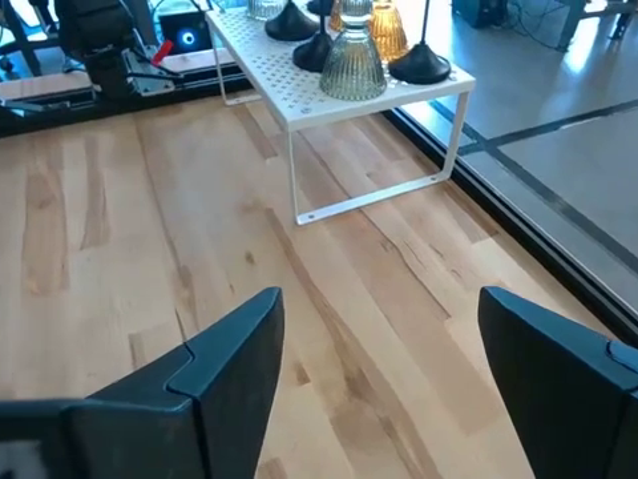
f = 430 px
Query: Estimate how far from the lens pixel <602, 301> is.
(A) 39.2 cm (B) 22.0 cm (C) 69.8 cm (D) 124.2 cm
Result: A
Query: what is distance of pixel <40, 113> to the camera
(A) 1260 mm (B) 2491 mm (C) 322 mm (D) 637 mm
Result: D
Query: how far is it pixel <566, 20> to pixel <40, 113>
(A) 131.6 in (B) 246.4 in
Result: A
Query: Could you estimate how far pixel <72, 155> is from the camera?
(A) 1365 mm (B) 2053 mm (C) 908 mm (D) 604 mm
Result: D
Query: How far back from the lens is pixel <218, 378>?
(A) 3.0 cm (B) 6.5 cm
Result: B
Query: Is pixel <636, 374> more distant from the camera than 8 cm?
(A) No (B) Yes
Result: A
